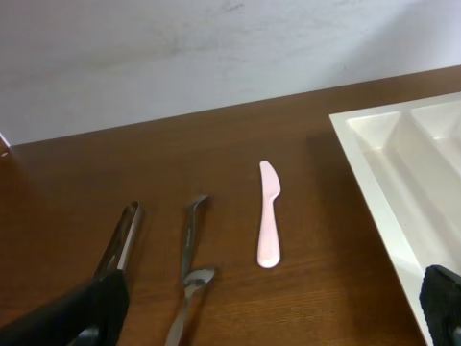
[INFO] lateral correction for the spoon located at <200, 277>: Left.
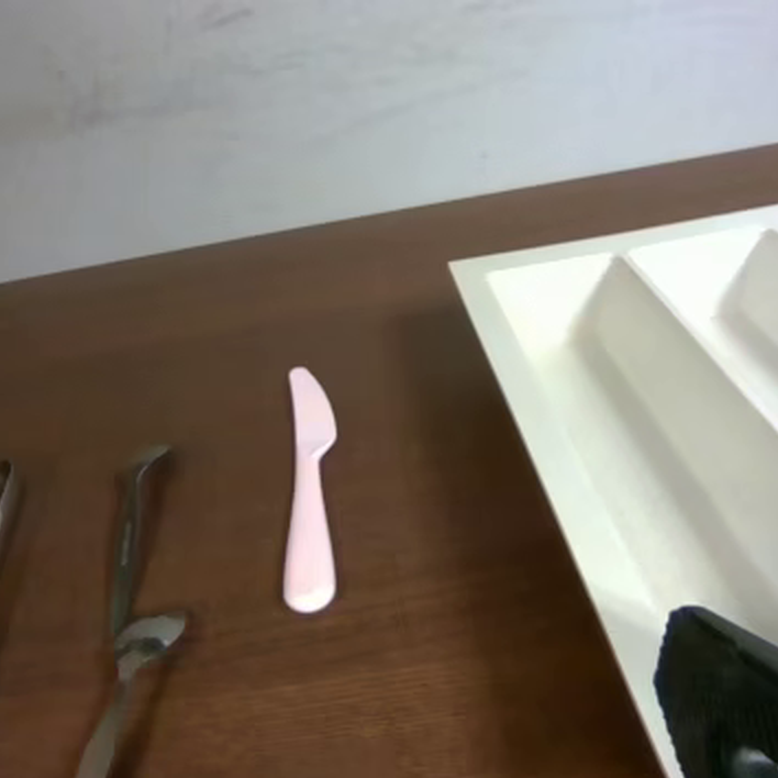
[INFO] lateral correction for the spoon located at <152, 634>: Left.
